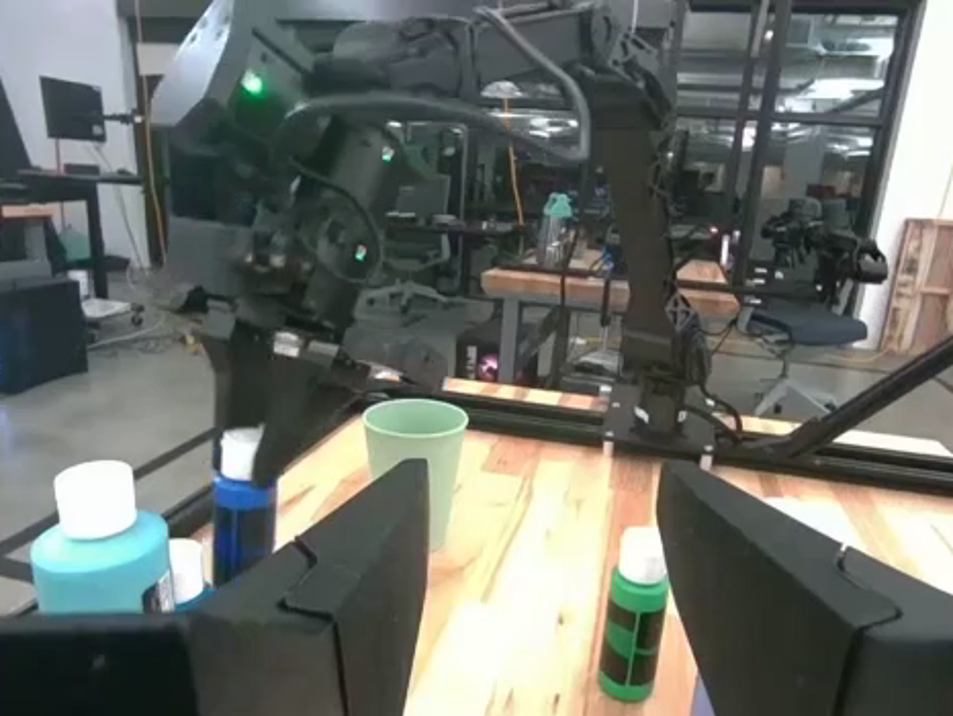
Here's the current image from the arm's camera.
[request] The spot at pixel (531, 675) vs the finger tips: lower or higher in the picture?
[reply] lower
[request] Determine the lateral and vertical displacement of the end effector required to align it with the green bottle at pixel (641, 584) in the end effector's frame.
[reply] right by 2.6 inches and down by 7.1 inches
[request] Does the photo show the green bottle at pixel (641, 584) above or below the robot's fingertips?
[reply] below
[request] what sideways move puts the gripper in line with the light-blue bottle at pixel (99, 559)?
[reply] left by 6.6 inches
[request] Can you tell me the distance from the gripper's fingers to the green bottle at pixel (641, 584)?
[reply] 11.2 inches
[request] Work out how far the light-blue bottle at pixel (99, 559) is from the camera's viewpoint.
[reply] 10.0 inches
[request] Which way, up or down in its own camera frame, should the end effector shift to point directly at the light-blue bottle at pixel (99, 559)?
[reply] down
